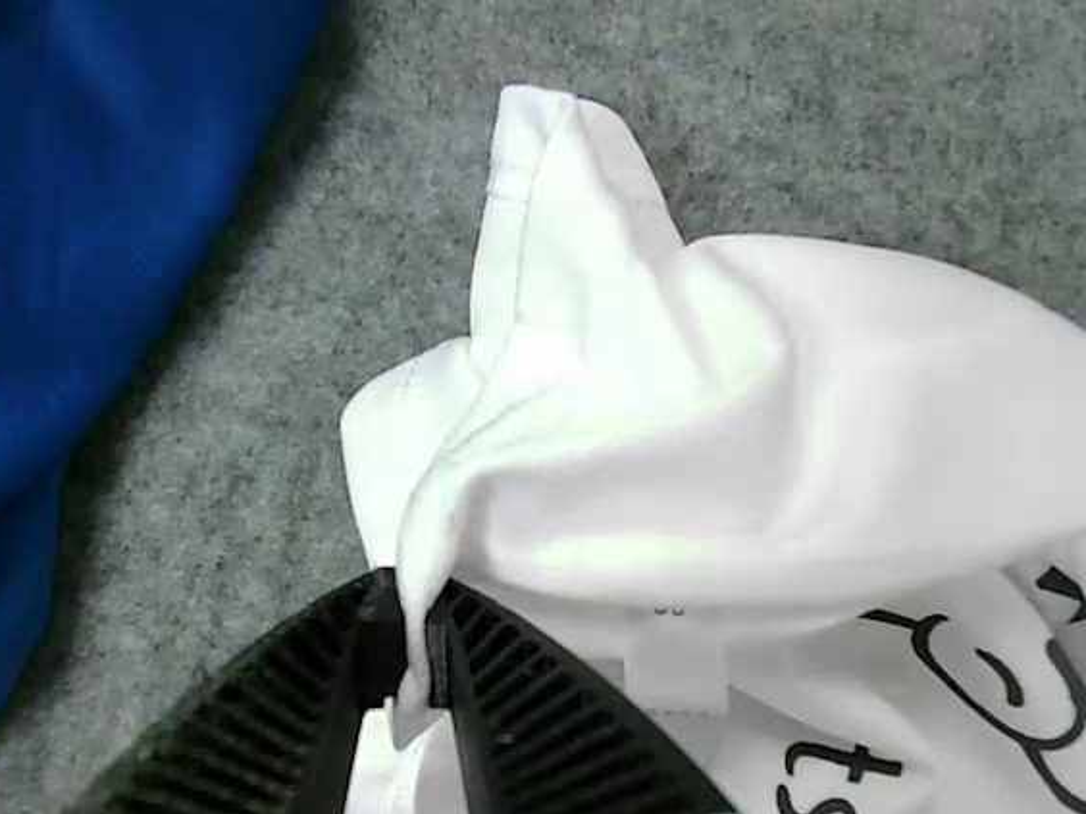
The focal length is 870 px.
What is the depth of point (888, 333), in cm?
13.8
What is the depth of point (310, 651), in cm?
10.6
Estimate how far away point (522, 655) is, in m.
0.108
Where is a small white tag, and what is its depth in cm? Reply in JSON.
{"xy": [676, 659], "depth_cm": 14.3}
